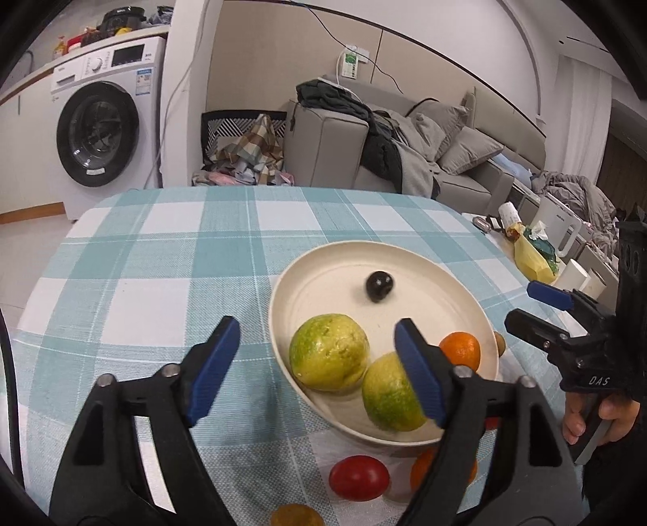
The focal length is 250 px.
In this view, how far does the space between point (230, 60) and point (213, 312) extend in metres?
1.520

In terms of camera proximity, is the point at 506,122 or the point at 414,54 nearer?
the point at 414,54

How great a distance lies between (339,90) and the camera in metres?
0.833

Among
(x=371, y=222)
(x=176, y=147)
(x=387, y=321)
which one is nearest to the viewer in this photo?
(x=387, y=321)

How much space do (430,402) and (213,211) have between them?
0.307 m

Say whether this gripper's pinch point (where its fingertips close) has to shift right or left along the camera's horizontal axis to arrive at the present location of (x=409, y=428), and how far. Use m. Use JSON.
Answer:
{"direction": "right", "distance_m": 0.051}

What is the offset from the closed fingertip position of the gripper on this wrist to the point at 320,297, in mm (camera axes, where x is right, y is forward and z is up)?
(3, 79, -2)

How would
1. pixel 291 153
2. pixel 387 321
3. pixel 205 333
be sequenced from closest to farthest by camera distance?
pixel 205 333
pixel 387 321
pixel 291 153

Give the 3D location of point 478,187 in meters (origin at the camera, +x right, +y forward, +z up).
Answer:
(0.983, 1.230, 0.397)

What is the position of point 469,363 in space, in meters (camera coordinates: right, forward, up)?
(0.107, 0.137, -0.077)

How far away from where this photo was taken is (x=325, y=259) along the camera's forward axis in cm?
23.4

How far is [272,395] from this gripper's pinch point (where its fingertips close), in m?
0.064

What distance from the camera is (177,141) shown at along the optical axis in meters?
0.864

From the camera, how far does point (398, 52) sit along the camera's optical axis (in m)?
1.206

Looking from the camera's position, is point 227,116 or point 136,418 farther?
point 227,116

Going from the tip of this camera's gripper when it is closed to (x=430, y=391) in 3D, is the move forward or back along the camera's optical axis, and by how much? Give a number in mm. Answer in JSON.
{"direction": "back", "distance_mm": 62}

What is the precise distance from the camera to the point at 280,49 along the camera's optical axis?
1.080 m

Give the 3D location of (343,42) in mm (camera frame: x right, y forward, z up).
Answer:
(169, 1118, 1306)

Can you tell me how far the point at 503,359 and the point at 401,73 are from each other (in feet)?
5.920

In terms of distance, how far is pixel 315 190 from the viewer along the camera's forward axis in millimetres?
402

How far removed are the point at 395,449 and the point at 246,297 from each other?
0.544 ft

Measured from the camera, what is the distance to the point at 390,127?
39.93 inches

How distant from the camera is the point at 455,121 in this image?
108.5cm

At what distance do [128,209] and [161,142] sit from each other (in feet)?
2.660

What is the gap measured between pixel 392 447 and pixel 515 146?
285.3 cm

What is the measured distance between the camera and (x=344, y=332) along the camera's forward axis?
13.0cm

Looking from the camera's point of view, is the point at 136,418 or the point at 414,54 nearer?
the point at 136,418
